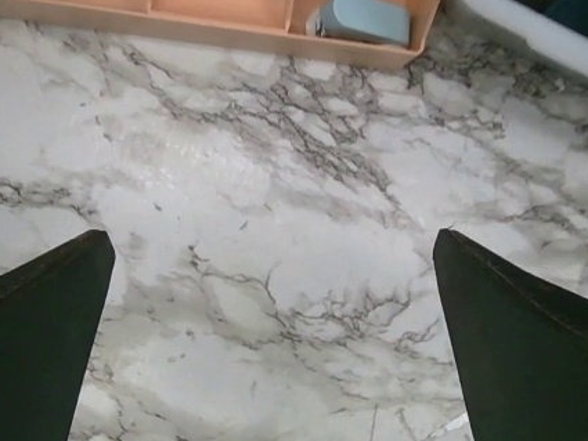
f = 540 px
Operator: Check the distance from my fingertips to the white basket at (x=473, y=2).
Options: 30 centimetres | 18 centimetres | 49 centimetres
Robot: 18 centimetres
